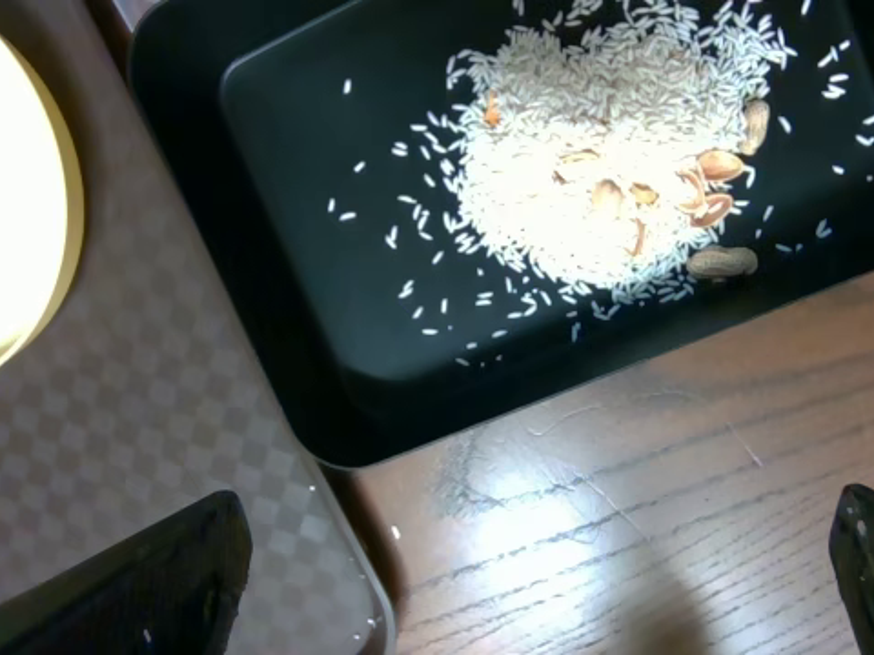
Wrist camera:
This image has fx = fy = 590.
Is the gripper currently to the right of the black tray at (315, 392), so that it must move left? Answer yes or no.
yes
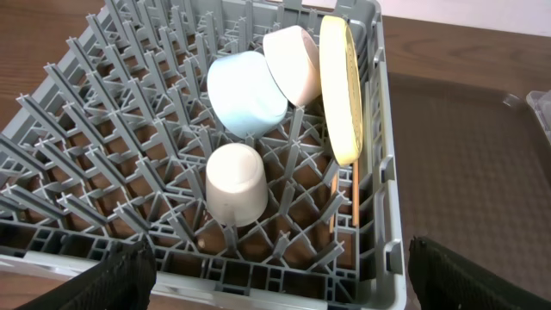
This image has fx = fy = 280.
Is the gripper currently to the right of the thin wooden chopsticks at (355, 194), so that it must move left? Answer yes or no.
no
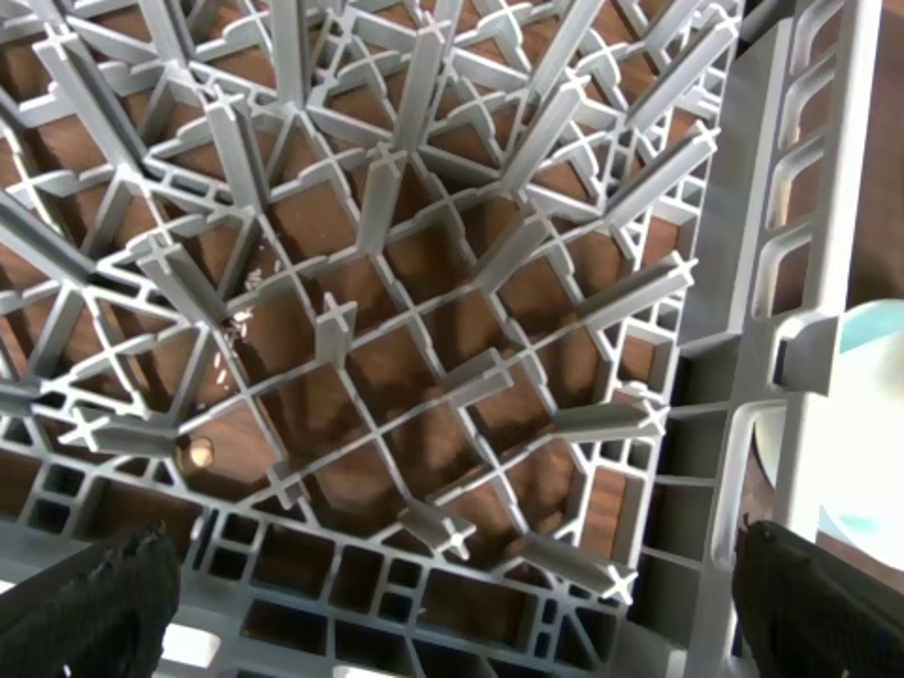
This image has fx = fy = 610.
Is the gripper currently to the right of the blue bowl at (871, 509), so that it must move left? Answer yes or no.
no
